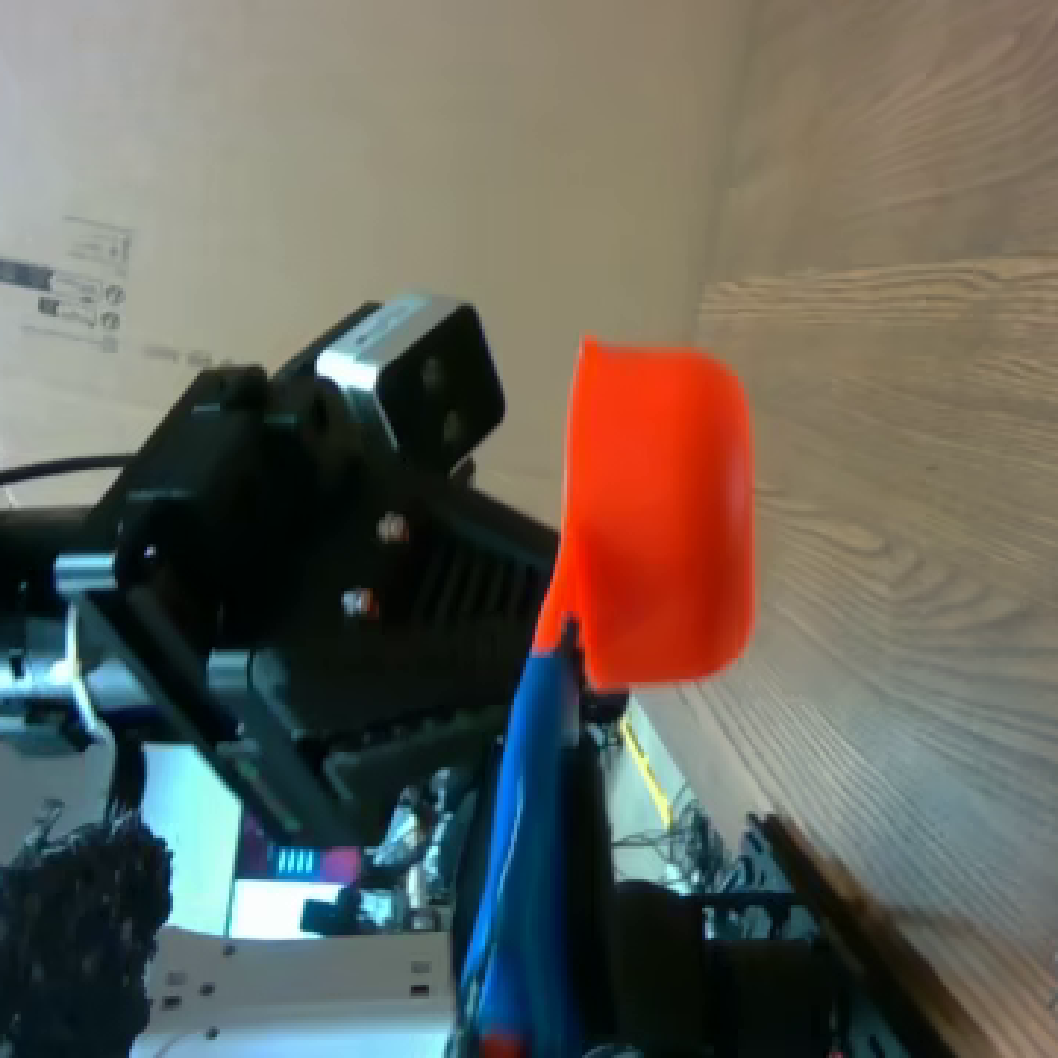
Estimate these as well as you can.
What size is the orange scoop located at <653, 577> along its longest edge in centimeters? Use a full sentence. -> The longest visible dimension of the orange scoop located at <653, 577> is 6 centimetres.
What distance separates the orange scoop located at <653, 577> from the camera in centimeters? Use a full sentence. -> In this image, the depth of the orange scoop located at <653, 577> is roughly 15 centimetres.
